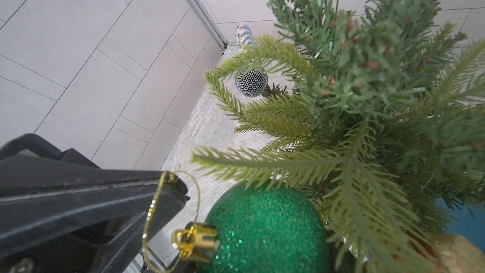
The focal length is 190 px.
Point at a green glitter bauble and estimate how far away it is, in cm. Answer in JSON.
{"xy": [273, 252], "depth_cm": 6.6}
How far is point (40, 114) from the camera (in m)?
0.446
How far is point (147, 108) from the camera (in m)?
0.632
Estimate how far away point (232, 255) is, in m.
0.066
